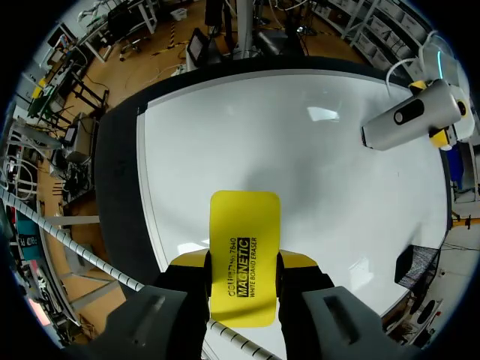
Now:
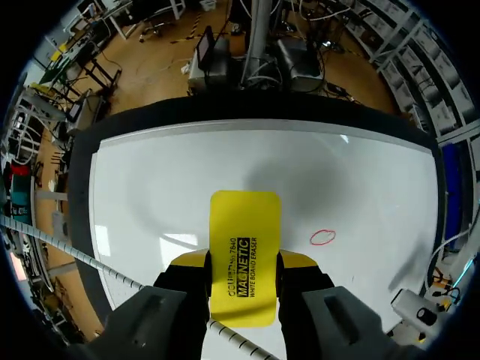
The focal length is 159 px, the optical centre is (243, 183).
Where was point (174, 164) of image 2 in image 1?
[249, 97]
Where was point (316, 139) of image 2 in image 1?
[337, 80]
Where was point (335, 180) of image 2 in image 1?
[358, 102]
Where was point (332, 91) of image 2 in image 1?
hidden
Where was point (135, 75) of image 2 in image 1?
[124, 91]
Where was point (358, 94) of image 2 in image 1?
hidden
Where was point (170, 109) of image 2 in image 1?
[227, 66]
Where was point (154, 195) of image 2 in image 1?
[237, 122]
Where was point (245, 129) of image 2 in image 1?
[293, 74]
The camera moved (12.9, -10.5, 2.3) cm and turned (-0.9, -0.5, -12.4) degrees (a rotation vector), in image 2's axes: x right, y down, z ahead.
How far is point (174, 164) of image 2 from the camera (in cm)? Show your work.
Match in image 1: (249, 97)
Lens distortion: too large to triangulate
Depth by eye ≈ 19.1 cm
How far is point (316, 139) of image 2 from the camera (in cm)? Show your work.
Match in image 1: (337, 80)
Lens distortion: too large to triangulate
Depth by eye ≈ 19.7 cm
